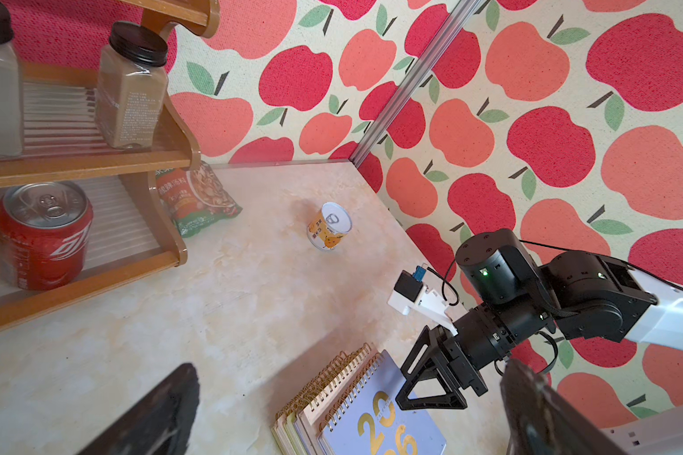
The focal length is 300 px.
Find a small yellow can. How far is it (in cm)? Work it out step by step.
Pixel: (331, 225)
Opposite edges: (316, 246), (343, 208)
Size in the image = sqrt((343 - 316)**2 + (246 - 208)**2) = 47 px
Physical size ~ 9.1 cm
Distance = focal length * physical size / size in the image = 300 * 9.1 / 47 = 58.1 cm
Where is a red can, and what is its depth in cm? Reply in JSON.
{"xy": [44, 214], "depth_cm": 26.1}
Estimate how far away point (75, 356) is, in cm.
30.3
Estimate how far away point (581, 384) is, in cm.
71.0
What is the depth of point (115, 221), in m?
0.409
